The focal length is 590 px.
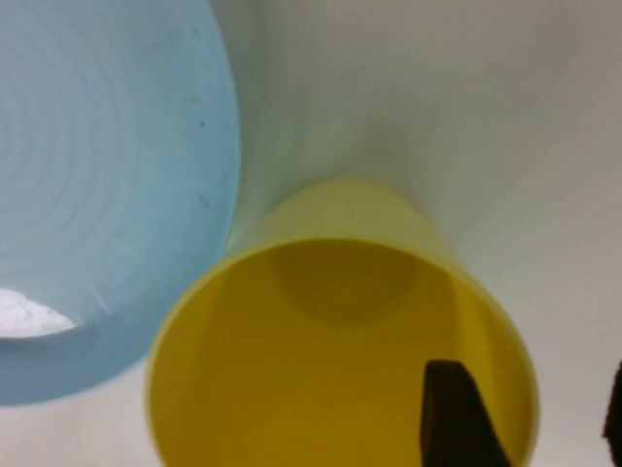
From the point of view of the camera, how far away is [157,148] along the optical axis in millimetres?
191

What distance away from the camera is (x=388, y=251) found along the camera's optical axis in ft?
0.651

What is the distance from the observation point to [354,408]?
17.6cm

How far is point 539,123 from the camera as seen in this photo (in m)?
0.178

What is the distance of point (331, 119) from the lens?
0.181 m

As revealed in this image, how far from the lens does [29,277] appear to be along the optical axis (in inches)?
8.43

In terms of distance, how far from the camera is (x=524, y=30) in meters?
0.170

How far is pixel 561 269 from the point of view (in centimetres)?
20.2

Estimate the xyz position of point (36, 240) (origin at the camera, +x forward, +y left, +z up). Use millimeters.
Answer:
(212, 96, 0)

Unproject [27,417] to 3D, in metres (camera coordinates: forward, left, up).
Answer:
(0.243, 0.113, -0.073)

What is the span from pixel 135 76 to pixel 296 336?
0.319 ft

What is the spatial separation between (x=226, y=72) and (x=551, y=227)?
116 mm

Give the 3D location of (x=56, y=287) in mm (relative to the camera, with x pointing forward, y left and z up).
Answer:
(214, 89, -17)

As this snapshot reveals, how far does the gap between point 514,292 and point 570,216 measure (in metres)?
0.031

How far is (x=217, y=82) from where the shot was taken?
17.9cm

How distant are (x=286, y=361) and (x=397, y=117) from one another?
8.3cm

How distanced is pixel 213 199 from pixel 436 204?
7.3cm

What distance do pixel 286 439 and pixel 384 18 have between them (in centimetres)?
12.3
